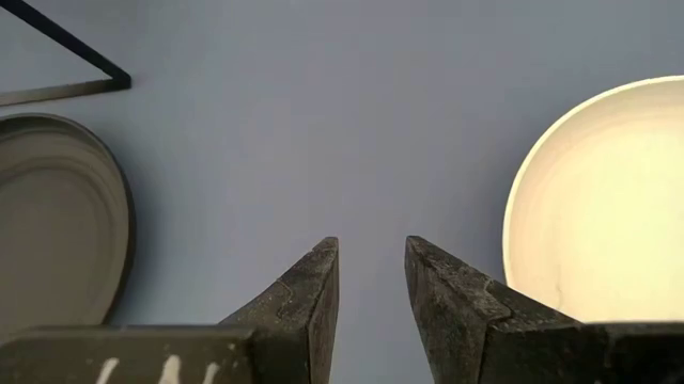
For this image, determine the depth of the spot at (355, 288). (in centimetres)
20.7 cm
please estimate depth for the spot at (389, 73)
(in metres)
0.238 m
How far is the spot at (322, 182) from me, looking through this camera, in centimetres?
22.7 cm
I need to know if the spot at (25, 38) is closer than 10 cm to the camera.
no
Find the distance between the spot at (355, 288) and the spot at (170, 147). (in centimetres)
16.8 cm
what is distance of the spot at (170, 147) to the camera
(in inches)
9.9 in
